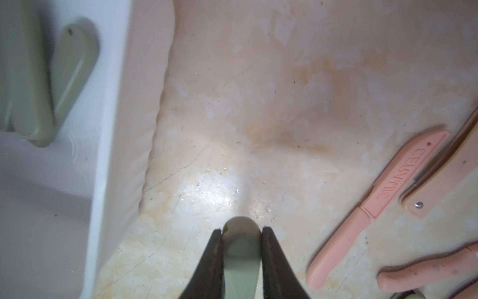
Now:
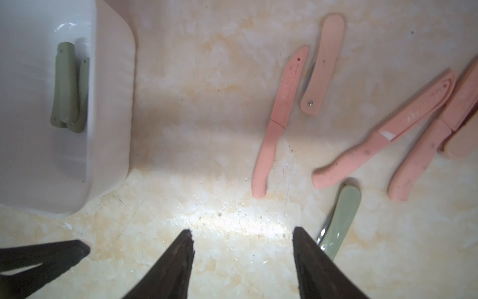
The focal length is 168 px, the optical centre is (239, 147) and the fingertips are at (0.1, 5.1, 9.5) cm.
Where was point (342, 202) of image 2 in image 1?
out of view
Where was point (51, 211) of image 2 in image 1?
out of view
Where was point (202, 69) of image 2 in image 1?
[283, 108]
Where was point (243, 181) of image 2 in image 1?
[296, 260]
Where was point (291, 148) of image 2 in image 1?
[367, 240]
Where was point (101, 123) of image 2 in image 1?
[112, 200]
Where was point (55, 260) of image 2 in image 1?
out of view
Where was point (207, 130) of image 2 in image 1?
[266, 193]
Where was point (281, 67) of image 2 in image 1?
[397, 144]
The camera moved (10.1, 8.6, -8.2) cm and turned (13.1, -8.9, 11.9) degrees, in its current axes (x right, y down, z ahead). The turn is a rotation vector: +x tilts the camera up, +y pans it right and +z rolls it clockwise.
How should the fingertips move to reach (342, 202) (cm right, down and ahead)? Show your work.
In image 1: out of view, so can't triangulate
Depth by eye ≈ 19.1 cm
Right of the camera ≈ 11.8 cm
Down from the camera ≈ 5.8 cm
Offset = (right, down, depth) − fingertips = (11.8, 5.8, 19.1) − (0.1, 5.1, 9.5) = (11.7, 0.7, 9.6) cm
Between the fingers? no
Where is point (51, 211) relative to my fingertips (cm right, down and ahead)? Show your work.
In image 1: out of view, so can't triangulate
Depth by eye ≈ 19.4 cm
Right of the camera ≈ -21.9 cm
Down from the camera ≈ 7.0 cm
Offset = (right, down, depth) − fingertips = (-21.9, 7.0, 19.4) − (0.1, 5.1, 9.5) = (-22.0, 1.9, 9.9) cm
Between the fingers? no
